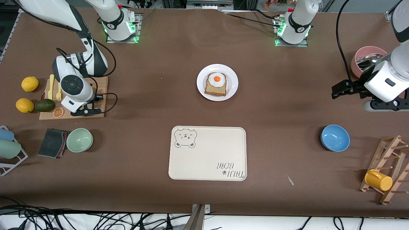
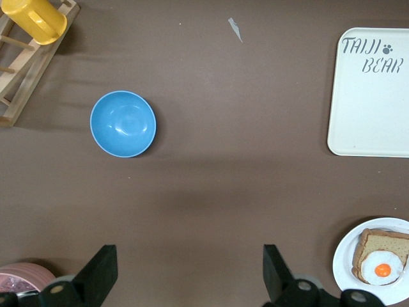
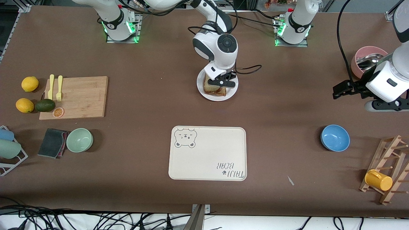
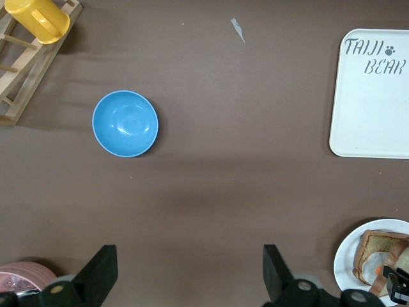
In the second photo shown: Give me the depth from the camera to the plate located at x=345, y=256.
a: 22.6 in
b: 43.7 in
a: 22.6 in
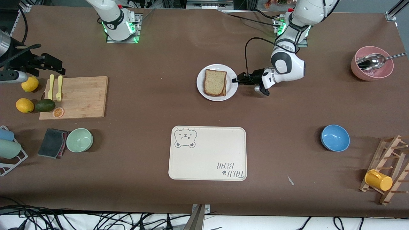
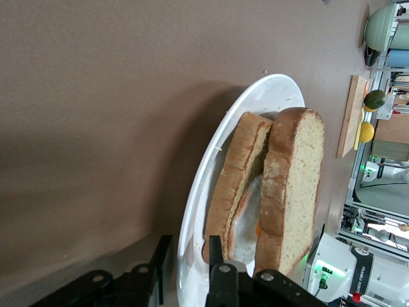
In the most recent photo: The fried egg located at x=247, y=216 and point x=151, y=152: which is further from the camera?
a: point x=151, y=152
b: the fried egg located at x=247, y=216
b: the fried egg located at x=247, y=216
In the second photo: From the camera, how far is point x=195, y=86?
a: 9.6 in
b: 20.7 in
b: 20.7 in
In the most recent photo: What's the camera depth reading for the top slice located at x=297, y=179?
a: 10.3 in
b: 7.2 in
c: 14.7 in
b: 7.2 in
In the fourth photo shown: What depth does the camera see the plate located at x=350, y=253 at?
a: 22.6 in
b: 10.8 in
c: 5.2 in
a: 22.6 in
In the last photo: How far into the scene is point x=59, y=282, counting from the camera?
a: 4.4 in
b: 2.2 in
a: 4.4 in
